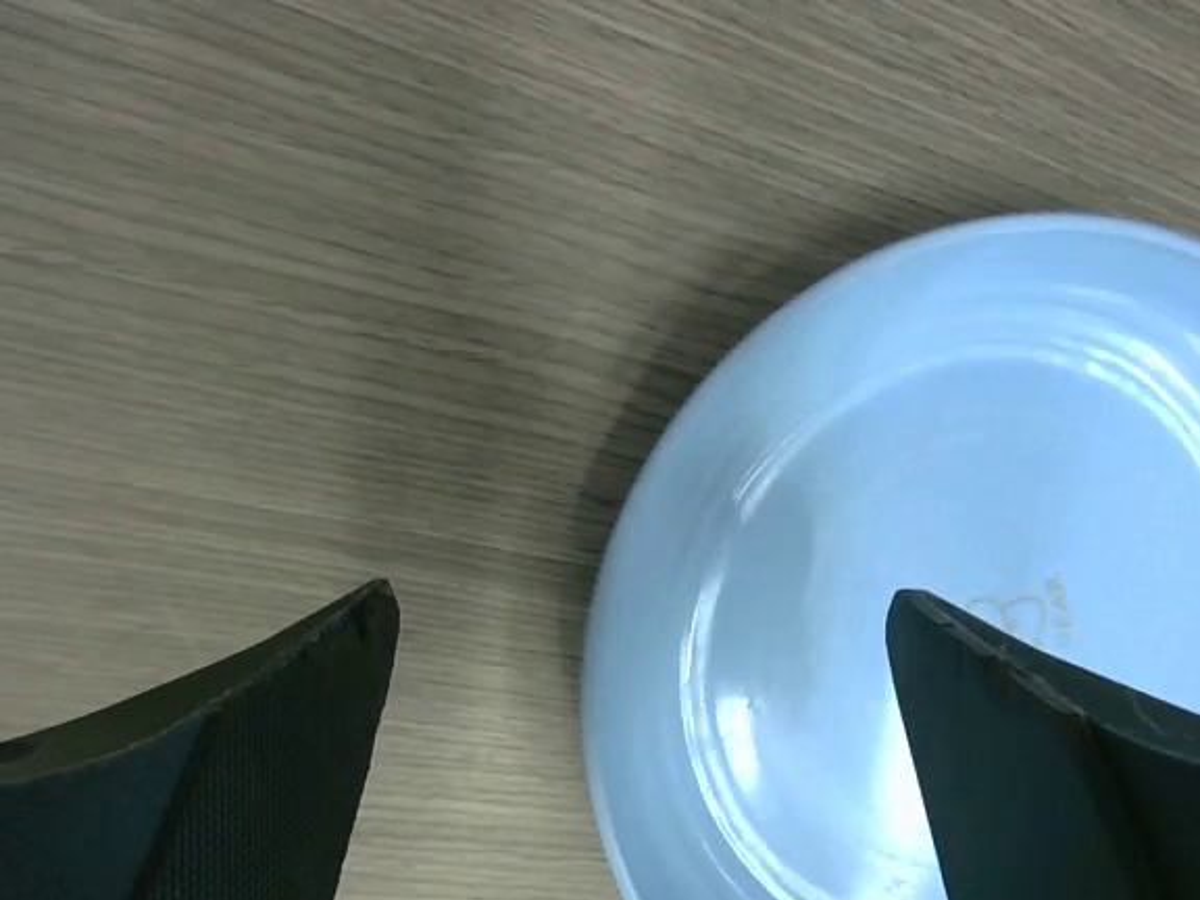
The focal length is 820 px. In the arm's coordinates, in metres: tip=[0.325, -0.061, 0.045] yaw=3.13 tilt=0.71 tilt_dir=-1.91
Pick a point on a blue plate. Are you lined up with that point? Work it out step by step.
Blue plate: at (1053, 421)
Going straight down, the gripper lands at: (623, 571)
Error right in the image ~ 0.104 m
Error up in the image ~ 0.029 m
Image right, in the arm's axes = (cos(yaw), sin(yaw)) = (cos(3.13), sin(3.13)) = (-1.000, 0.012)
Image up, in the arm's axes = (-sin(yaw), cos(yaw)) = (-0.012, -1.000)
Move = error right * image right + error up * image up = 0.104 * (-1.000, 0.012) + 0.029 * (-0.012, -1.000) = (-0.104, -0.028) m
Target = tip + move = (0.325, -0.061) + (-0.104, -0.028) = (0.221, -0.089) m
Distance to move = sqrt((-0.104)**2 + (-0.028)**2) = 0.108 m
Lined up (within 0.02 m)? 0.108 >= 0.02, so no
